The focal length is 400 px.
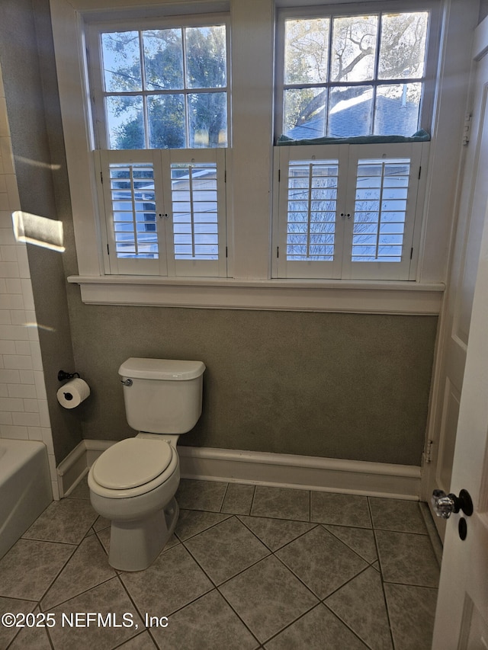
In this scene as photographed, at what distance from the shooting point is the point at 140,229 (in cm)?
202

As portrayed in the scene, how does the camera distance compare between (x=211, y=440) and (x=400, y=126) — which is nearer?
(x=400, y=126)

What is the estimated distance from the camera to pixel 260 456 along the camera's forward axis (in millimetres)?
2195

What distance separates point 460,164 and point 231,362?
1.38 meters

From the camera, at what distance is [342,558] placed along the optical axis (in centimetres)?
174

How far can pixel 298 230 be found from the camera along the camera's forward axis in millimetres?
1909

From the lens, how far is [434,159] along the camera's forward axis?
1.71 meters

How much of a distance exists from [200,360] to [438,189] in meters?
1.39

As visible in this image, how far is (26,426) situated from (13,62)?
1692mm

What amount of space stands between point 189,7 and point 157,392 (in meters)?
1.79

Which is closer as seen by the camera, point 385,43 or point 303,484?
point 385,43

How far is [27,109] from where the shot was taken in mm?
1774

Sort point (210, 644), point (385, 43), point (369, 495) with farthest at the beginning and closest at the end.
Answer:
1. point (369, 495)
2. point (385, 43)
3. point (210, 644)

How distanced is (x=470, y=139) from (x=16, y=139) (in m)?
1.91

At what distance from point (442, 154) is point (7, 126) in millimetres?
1857

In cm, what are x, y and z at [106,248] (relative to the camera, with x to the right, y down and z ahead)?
(-73, -40, 208)

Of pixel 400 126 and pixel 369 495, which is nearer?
pixel 400 126

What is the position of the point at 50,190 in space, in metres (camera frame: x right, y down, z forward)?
(-0.96, -0.67, 1.97)

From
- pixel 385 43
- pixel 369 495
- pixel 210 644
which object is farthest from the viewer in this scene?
pixel 369 495

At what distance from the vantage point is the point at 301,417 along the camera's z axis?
2.12 metres

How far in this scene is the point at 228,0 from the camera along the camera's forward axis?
1.72 metres

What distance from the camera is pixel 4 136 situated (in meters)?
1.69

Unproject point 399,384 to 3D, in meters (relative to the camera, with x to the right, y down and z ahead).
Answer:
(0.78, 0.30, 1.99)
